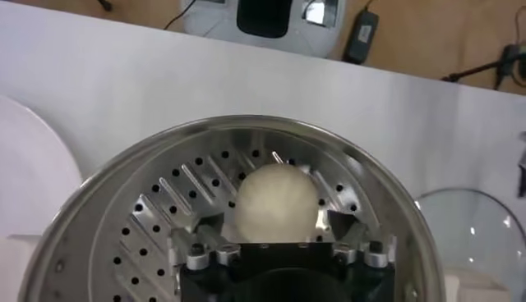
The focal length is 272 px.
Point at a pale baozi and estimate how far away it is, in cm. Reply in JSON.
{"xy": [275, 202], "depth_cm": 20.9}
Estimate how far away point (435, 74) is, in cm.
118.9
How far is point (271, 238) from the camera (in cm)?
22.2
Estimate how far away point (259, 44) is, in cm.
87.3
